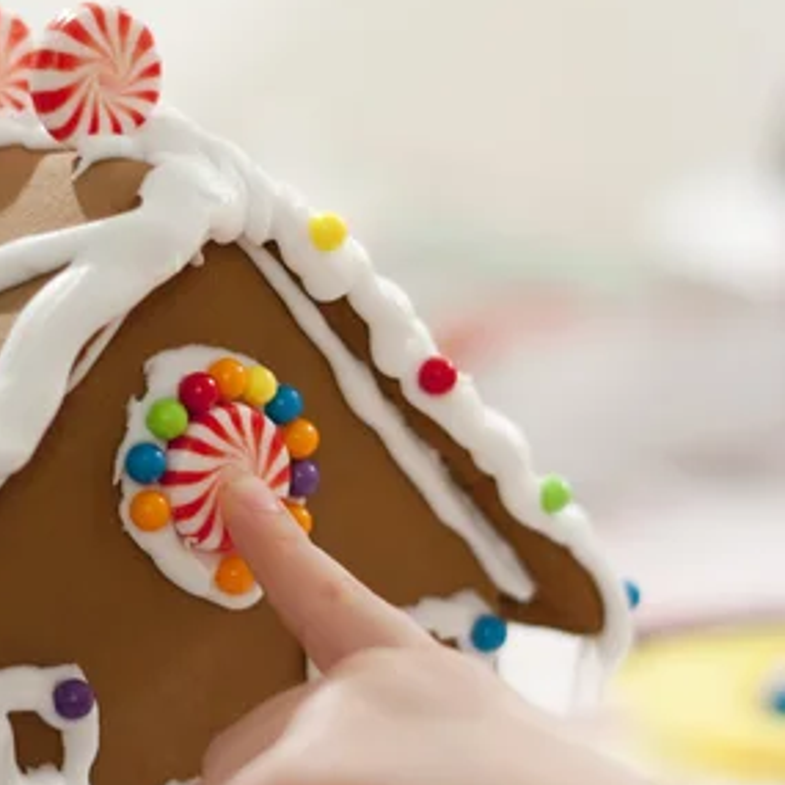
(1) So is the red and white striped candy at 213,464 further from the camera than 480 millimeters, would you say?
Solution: Yes
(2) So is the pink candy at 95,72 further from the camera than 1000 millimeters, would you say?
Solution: No
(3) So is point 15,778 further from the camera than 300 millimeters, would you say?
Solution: Yes
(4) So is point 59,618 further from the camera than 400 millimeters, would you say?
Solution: Yes
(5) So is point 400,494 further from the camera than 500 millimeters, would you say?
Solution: Yes
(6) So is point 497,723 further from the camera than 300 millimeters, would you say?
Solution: Yes
